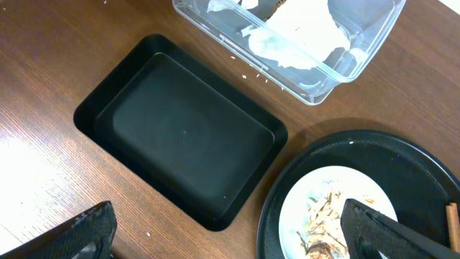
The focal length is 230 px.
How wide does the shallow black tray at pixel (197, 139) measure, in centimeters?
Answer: 27.8
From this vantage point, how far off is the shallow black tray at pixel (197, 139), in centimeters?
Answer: 37.4
